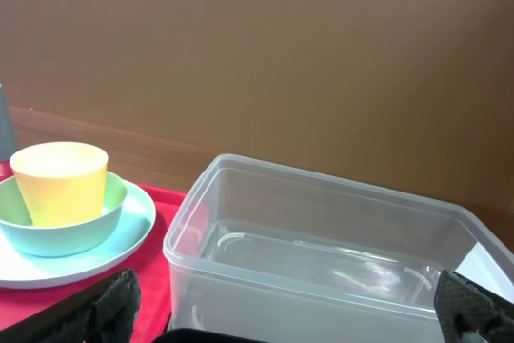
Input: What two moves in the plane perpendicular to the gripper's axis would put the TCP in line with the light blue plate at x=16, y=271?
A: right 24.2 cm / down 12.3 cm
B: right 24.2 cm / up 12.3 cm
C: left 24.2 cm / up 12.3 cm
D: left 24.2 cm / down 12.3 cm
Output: D
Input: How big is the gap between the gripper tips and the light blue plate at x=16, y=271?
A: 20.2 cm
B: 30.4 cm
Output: B
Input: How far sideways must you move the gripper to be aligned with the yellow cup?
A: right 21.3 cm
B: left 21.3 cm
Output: B
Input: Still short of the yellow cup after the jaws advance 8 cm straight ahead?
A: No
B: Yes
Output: B
